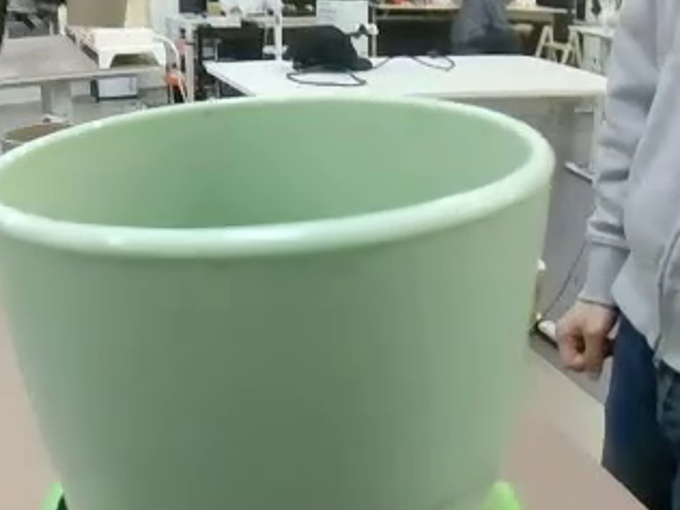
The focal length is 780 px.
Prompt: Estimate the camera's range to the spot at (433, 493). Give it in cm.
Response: 8.4 cm

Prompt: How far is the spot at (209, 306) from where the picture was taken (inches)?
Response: 2.6 in

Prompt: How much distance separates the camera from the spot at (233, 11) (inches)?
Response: 212.2 in

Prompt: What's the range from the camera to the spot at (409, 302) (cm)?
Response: 7.1 cm

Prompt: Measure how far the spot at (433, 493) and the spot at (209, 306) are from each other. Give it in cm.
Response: 3.6 cm

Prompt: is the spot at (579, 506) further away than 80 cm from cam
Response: nope

